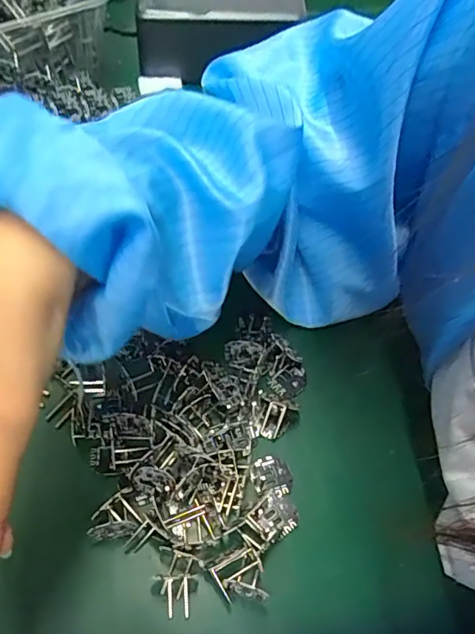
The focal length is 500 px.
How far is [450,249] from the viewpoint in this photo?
9.98 inches

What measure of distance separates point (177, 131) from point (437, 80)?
0.358 ft

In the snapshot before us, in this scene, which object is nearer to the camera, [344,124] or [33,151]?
[33,151]

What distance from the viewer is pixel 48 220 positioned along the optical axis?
0.161 meters

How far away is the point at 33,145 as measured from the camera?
0.163m

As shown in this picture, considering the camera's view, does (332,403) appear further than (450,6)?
Yes

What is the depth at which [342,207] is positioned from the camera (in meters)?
0.283

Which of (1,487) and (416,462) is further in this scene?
(416,462)

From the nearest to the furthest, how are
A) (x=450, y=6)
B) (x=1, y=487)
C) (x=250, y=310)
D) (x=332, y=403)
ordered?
(x=1, y=487)
(x=450, y=6)
(x=332, y=403)
(x=250, y=310)

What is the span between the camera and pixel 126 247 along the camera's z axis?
0.566ft

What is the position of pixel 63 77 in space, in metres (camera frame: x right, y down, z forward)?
(-0.143, -0.180, 0.458)

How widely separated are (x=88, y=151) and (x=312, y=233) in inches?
6.21

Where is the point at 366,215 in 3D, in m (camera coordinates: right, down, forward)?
(0.064, -0.045, 0.283)

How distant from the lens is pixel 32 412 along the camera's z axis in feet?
0.500

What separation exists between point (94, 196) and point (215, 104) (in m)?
0.110

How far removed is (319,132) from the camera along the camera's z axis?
275 millimetres

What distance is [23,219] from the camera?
0.161 meters

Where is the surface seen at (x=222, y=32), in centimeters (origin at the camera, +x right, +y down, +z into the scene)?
(-1.5, -20.7, 46.2)

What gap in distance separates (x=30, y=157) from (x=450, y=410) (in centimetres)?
20.4

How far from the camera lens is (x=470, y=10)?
22.7 centimetres

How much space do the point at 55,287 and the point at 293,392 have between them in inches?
7.06

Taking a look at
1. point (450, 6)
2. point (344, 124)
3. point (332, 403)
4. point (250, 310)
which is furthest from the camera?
point (250, 310)
